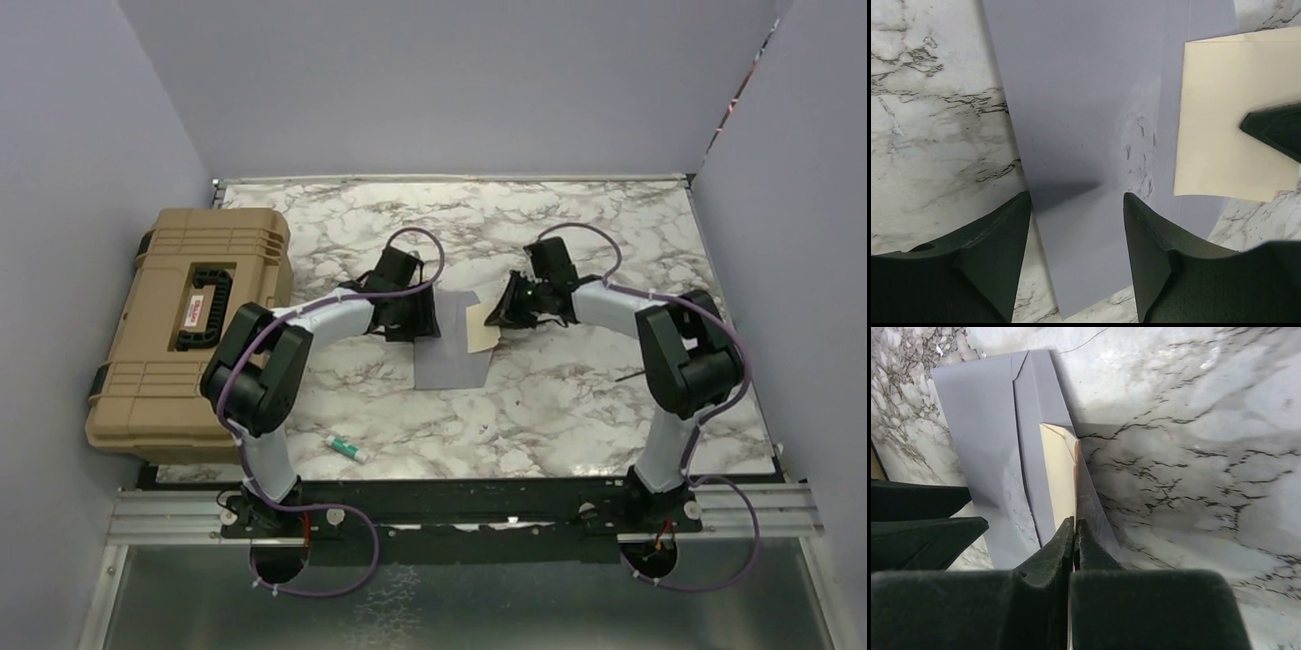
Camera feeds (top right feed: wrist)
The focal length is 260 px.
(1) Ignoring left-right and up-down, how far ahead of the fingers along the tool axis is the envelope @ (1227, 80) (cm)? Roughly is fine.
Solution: 7 centimeters.
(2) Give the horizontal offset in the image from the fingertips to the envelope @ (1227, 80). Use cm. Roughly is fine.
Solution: 9 centimeters right.
